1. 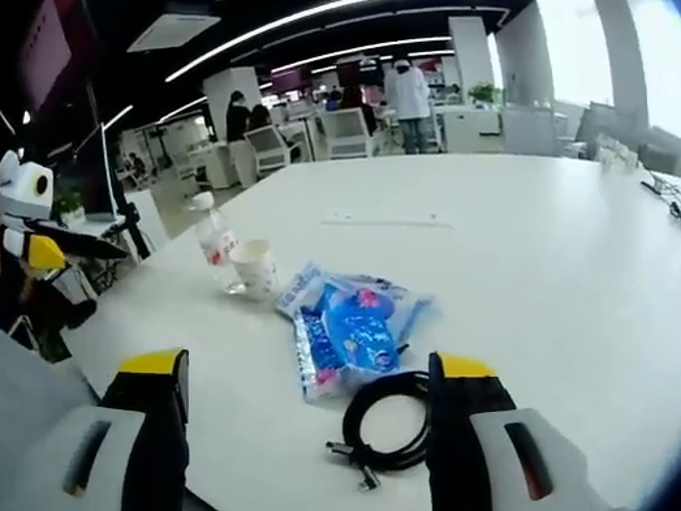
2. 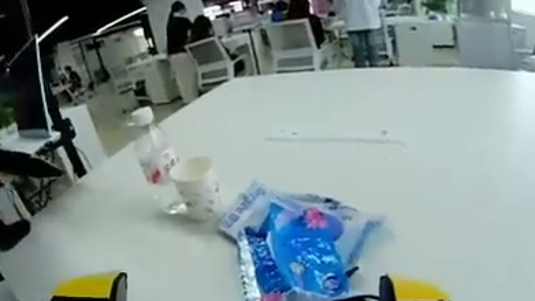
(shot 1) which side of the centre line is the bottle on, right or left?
Left.
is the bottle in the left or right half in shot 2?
Left.
